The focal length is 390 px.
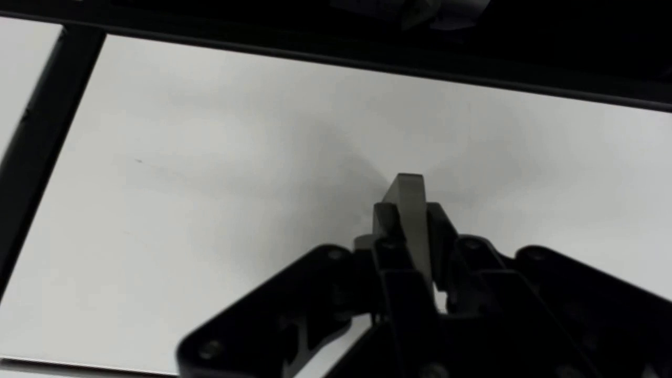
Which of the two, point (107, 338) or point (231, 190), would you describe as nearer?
point (107, 338)

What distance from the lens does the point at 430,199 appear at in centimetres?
23.1

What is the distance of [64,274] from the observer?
7.81 inches

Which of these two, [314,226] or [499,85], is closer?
[314,226]

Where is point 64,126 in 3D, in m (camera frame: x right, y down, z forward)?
(-0.164, -0.038, 0.231)

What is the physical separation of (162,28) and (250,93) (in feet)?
0.263

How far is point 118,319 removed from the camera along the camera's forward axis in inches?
7.54

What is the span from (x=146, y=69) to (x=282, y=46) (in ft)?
0.294

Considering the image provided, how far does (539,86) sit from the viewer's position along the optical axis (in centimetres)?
26.9

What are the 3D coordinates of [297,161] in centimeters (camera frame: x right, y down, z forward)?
(-2.5, -1.8, 23.4)

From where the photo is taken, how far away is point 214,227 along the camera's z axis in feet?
0.702

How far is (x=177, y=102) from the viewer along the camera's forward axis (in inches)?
9.58

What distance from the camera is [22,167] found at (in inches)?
8.58

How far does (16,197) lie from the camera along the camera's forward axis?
21.0cm

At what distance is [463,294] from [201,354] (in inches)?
3.17

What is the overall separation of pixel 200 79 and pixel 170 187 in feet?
0.255

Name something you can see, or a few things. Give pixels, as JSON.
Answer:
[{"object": "handle", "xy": [412, 184]}]

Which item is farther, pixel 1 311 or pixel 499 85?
pixel 499 85
